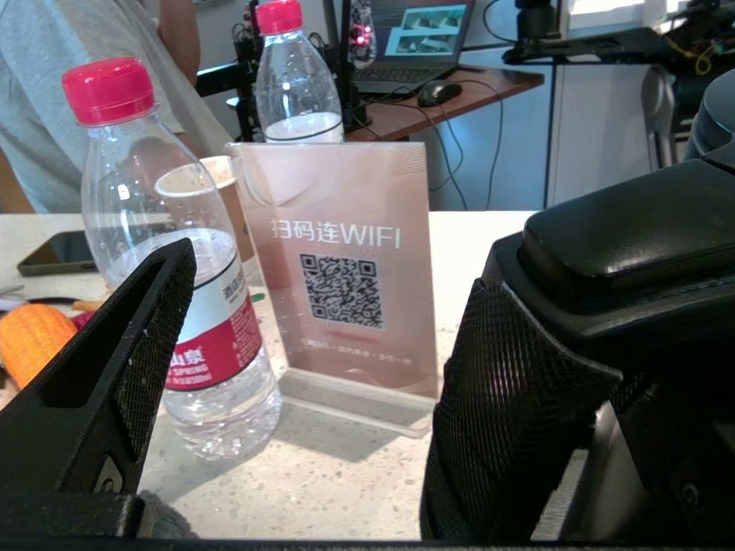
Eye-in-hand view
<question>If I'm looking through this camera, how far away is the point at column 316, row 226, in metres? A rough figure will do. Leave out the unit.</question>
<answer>0.25</answer>
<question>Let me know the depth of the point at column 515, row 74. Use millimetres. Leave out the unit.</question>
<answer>1122</answer>
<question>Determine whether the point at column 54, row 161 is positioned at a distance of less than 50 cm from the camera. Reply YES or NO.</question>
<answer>NO</answer>
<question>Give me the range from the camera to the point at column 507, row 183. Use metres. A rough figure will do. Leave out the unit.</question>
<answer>1.66</answer>
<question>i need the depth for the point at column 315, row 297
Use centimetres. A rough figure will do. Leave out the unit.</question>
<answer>28</answer>
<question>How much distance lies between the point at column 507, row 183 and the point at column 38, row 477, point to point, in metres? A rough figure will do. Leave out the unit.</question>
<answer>1.71</answer>
